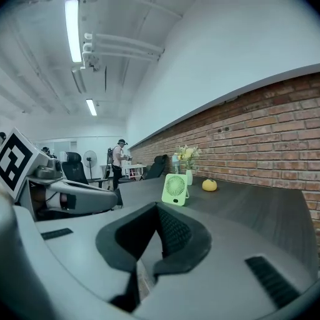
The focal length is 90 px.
- closer to camera (the surface at (150,142) vs the surface at (82,192)): The surface at (82,192).
- measured distance the surface at (150,142) to the surface at (211,226): 207 cm.
- the fan at pixel (175,188) z distance from camera: 50 cm.
